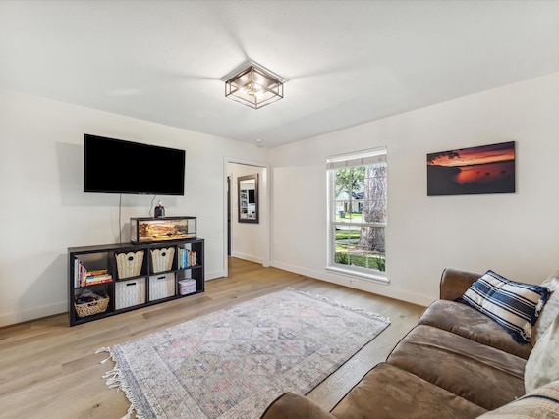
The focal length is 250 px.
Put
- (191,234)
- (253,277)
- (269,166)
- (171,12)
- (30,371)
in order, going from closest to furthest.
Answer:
(171,12), (30,371), (191,234), (253,277), (269,166)

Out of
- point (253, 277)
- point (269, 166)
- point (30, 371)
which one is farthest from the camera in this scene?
point (269, 166)

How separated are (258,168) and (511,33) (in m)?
4.31

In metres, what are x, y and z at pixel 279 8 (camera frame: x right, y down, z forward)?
(0.00, -1.24, 1.53)

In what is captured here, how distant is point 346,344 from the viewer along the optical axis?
86.8 inches

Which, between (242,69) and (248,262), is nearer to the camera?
(242,69)

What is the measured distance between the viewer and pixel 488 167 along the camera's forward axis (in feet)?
8.55

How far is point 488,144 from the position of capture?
103 inches

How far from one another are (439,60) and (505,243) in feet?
6.39

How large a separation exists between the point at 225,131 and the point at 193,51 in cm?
210

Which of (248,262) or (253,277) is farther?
(248,262)

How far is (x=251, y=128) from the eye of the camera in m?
3.82

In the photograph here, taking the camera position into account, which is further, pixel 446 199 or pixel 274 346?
pixel 446 199

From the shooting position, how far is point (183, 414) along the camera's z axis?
148cm

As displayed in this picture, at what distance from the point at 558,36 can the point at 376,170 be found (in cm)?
205

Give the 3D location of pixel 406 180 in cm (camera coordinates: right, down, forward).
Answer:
(165, -38, 323)

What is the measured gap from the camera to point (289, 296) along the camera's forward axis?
3368mm

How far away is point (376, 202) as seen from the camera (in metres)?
3.64

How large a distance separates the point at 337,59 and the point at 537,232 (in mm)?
2502

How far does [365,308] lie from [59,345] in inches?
122

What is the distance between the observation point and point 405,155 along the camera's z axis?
324 cm

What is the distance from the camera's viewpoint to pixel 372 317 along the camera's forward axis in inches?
108

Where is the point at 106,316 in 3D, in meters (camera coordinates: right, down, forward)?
(-1.93, 1.19, 2.80)
